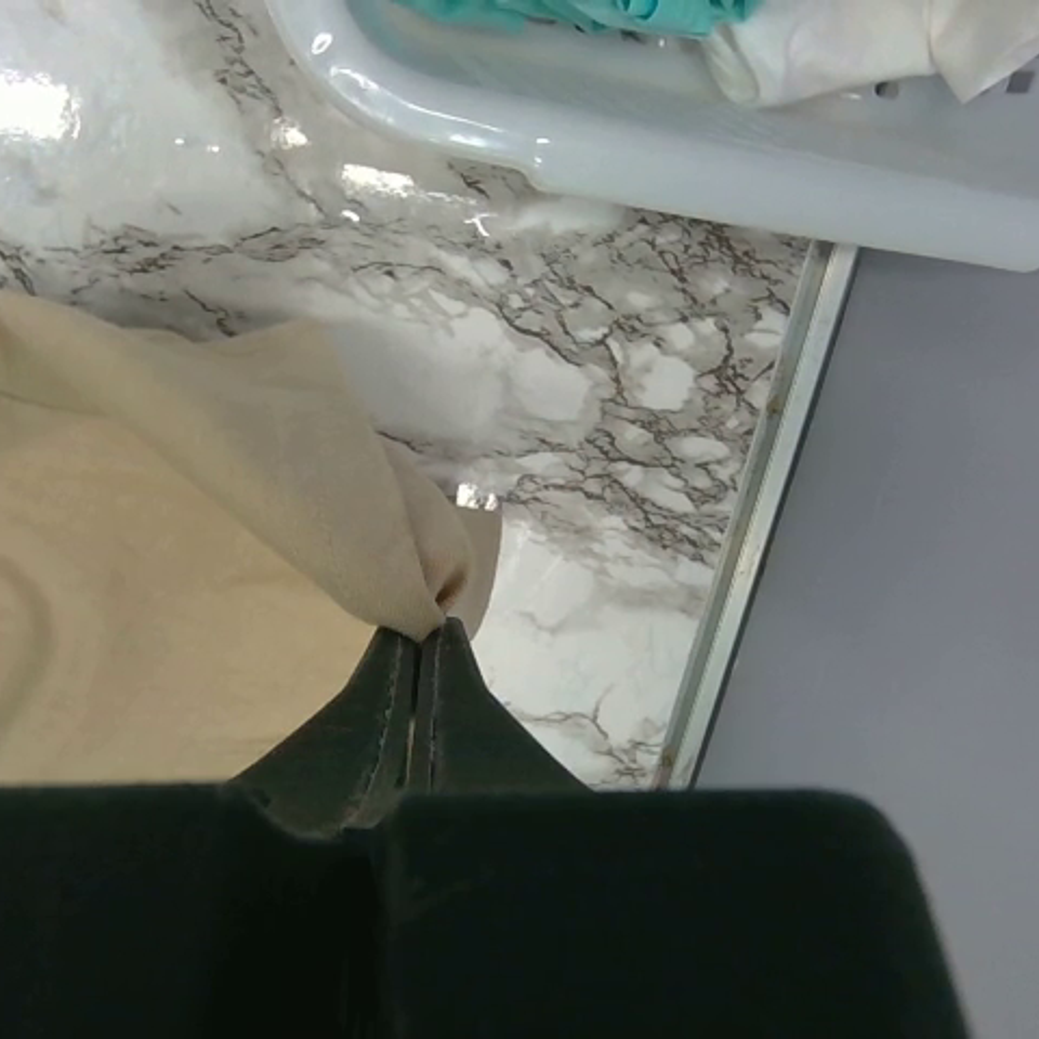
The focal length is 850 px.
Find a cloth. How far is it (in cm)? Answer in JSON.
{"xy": [804, 48], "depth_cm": 26.1}
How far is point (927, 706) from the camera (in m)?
0.32
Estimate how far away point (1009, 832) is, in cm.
28.6
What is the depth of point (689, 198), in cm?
19.5
